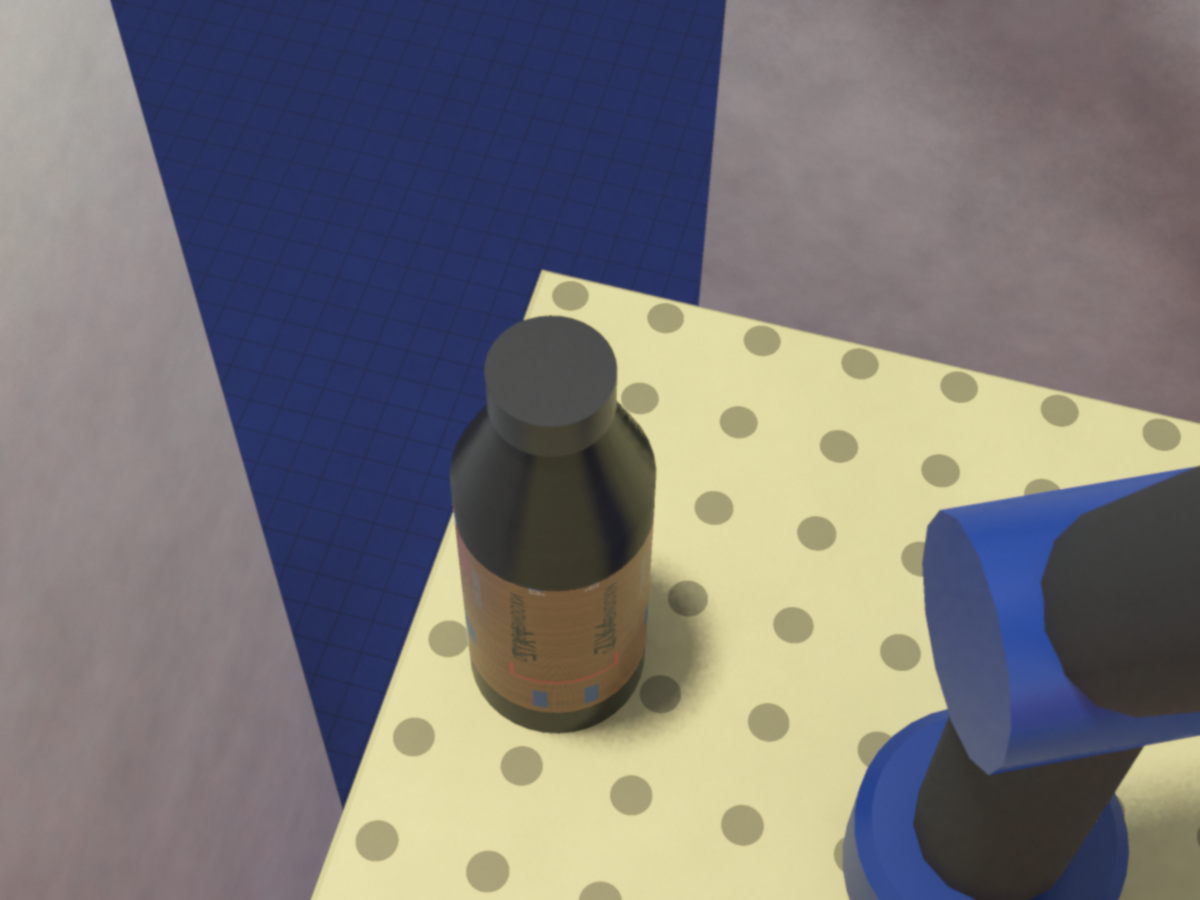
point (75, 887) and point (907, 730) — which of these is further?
point (75, 887)

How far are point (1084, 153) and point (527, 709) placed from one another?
2.023 feet

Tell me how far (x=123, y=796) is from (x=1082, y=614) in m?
0.534

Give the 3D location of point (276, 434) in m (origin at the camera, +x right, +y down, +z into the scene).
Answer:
(-0.277, -0.013, 1.677)

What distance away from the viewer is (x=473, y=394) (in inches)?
66.91

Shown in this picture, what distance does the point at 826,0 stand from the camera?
1.001 metres

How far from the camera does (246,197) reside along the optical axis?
180.9cm

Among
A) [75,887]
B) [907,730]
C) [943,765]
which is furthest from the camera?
[75,887]

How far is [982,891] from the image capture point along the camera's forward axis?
487 mm

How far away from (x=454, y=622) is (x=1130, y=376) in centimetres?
72.7

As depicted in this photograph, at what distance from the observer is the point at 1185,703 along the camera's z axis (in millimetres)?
340

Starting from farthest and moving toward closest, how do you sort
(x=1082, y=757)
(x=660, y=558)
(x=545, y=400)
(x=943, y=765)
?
1. (x=660, y=558)
2. (x=943, y=765)
3. (x=545, y=400)
4. (x=1082, y=757)

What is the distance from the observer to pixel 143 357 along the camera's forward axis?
69.8 cm

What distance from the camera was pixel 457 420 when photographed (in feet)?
5.530

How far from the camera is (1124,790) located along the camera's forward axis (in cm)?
54.6

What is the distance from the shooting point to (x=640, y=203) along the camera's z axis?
1810 millimetres

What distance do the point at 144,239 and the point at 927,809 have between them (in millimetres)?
343

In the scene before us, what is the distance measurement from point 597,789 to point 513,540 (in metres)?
0.111

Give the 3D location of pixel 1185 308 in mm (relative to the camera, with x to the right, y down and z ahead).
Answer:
(337, -81, 1125)

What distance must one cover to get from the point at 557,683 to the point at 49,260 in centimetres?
21.5

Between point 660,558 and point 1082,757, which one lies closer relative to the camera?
point 1082,757

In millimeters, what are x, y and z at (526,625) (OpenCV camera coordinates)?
(-19, 45, 496)
